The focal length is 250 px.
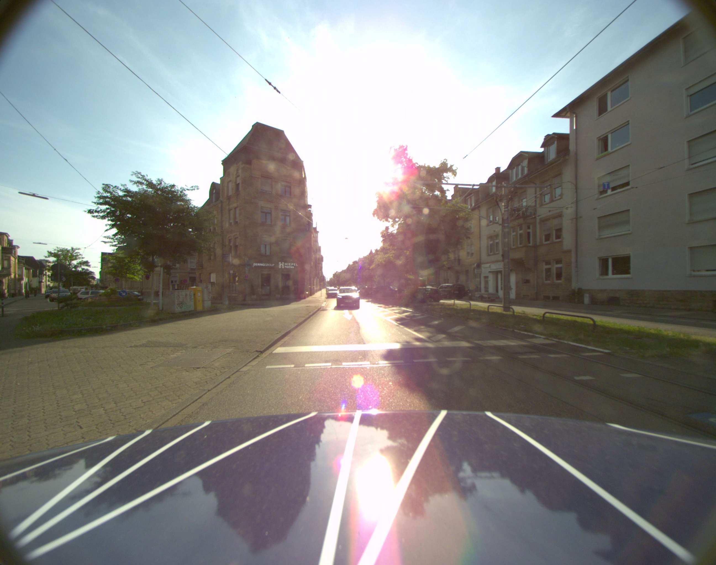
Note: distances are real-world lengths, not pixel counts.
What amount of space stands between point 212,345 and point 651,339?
40.4 feet

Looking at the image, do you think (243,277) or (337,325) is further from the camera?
(243,277)

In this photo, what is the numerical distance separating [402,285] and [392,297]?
7.22 meters

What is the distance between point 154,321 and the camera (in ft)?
32.0

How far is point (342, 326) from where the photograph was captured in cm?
1038

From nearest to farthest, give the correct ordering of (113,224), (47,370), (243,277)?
(47,370) → (113,224) → (243,277)

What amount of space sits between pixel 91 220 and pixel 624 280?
30.7 meters

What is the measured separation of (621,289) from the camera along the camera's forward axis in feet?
54.8

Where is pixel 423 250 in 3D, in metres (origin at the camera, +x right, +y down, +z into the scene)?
(5.04, -2.76, 19.74)

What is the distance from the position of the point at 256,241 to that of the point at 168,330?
68.4 ft

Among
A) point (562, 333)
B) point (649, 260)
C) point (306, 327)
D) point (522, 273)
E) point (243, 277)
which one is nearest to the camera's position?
point (562, 333)

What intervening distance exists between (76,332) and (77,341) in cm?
59

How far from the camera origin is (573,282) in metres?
19.9

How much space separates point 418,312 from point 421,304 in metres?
3.29

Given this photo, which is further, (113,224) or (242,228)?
(242,228)

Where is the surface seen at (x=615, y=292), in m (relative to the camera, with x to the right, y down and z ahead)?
(17.36, 0.51, 17.05)

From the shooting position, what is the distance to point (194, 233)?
576 inches

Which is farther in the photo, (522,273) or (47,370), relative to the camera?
(522,273)

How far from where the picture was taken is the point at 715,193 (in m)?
12.7

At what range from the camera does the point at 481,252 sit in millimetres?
31745

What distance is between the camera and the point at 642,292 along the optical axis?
15581 millimetres

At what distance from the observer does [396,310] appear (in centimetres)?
1763

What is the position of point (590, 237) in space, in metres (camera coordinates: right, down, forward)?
(17.11, -3.56, 18.64)
